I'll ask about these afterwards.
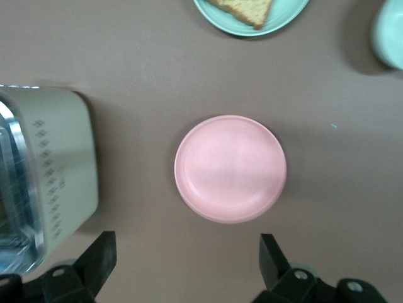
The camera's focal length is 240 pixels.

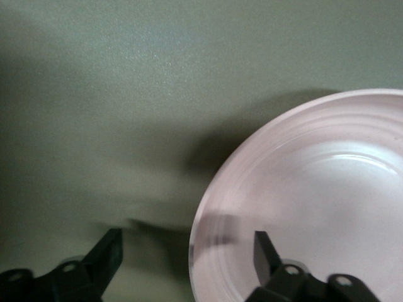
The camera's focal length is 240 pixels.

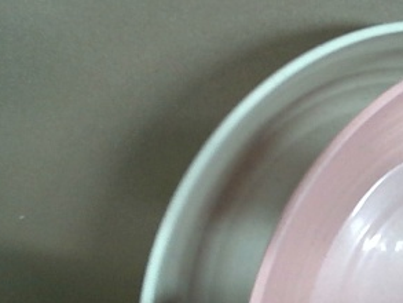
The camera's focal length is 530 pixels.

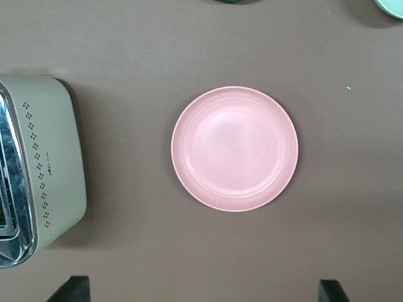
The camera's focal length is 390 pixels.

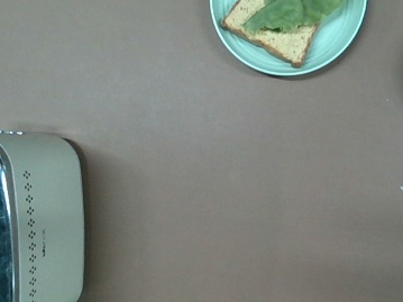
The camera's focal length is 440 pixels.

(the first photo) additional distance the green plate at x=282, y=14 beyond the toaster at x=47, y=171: 6.2 cm.
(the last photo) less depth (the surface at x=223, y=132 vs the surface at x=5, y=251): The surface at x=5, y=251.
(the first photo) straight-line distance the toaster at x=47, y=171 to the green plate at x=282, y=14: 42.2 cm.
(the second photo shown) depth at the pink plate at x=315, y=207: 16.2 cm.
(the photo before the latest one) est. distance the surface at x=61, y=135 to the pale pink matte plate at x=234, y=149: 26.3 cm.
